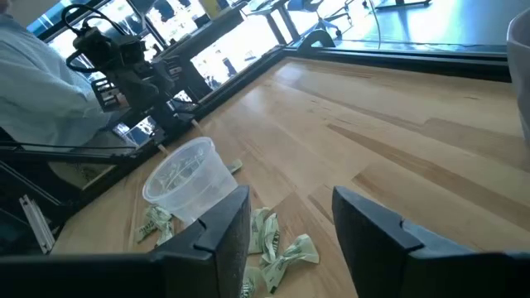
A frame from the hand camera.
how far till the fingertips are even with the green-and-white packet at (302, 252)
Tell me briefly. 96 millimetres ahead.
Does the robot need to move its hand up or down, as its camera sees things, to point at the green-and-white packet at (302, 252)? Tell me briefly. Down from the camera's view.
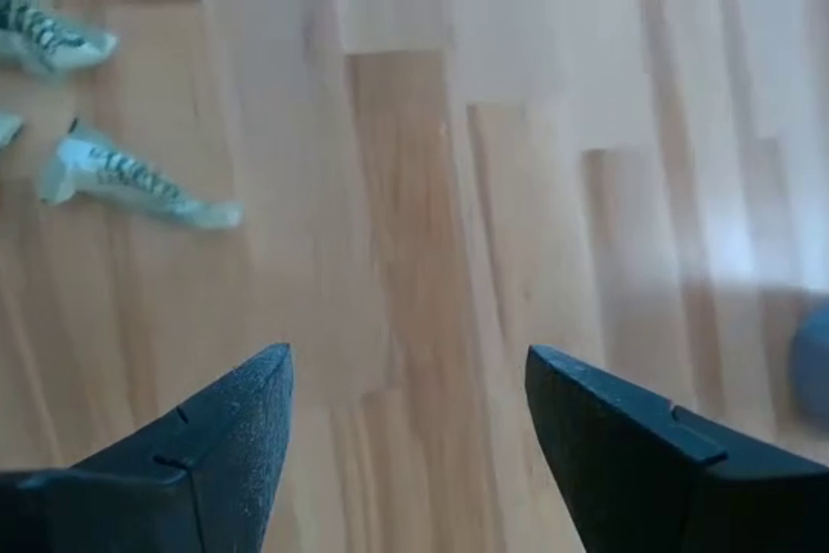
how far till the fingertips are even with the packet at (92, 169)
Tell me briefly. 45 millimetres ahead.
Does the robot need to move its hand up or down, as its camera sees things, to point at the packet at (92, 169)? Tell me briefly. Up from the camera's view.
